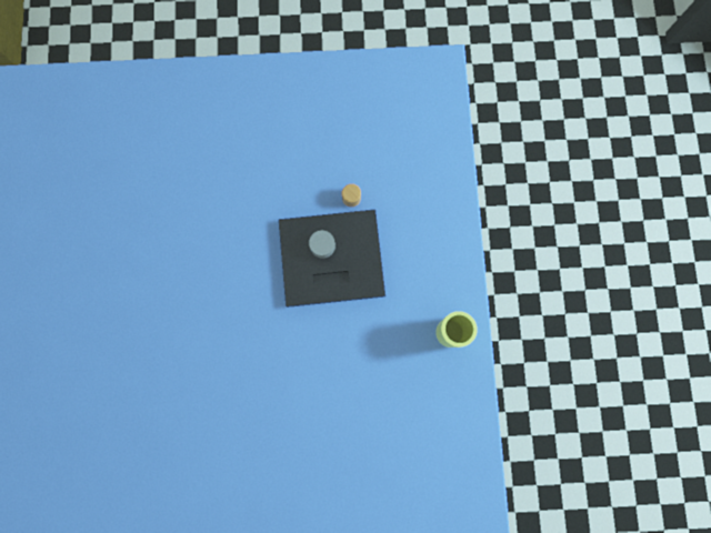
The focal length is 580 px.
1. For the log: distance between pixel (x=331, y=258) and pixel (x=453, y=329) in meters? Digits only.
0.154
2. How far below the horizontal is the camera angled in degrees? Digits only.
80
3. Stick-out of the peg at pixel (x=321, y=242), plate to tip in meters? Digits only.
0.016
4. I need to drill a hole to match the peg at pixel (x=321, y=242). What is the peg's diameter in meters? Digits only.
0.027
